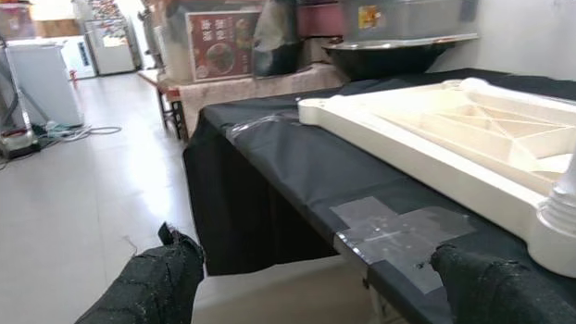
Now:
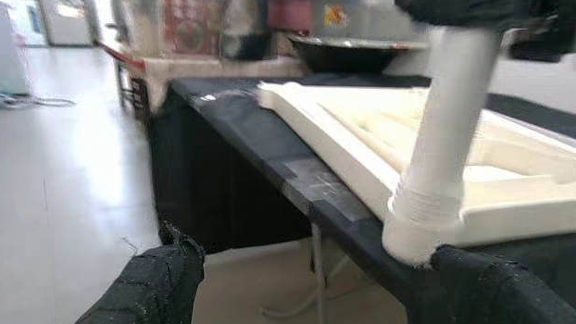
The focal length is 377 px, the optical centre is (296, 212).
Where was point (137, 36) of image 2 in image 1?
[170, 64]
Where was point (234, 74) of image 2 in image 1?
[269, 91]
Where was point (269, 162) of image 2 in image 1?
[313, 208]
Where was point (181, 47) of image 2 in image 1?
[213, 70]
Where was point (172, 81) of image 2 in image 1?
[205, 109]
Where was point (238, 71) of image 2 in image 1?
[272, 87]
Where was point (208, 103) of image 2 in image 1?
[243, 133]
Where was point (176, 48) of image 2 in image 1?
[208, 72]
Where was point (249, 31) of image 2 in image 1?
[280, 44]
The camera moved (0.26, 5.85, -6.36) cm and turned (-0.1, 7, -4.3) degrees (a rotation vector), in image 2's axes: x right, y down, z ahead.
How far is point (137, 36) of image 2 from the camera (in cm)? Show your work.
Same point in image 1: (170, 64)
Lens distortion: small
Without the rotation = (170, 64) rotated by (0.1, -7, 4.3) degrees = (129, 45)
Shift in y = 45 − 36 = 9 px, too small to triangulate
Estimated depth ≈ 126.3 cm
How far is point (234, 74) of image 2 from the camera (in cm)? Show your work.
Same point in image 1: (269, 91)
Lens distortion: small
Without the rotation = (269, 91) rotated by (0.1, -7, 4.3) degrees = (231, 85)
Shift in y = 85 − 74 = 11 px
Pixels from centre = 85 − 212 = -127 px
Depth = (focal length × move down − pixels from centre × move ahead) / shift = (377 × 5.85 − (-127) × (-6.36)) / 11 = (2205.45 − 807.72) / 11 = 1397.73 / 11 = 127.1 cm
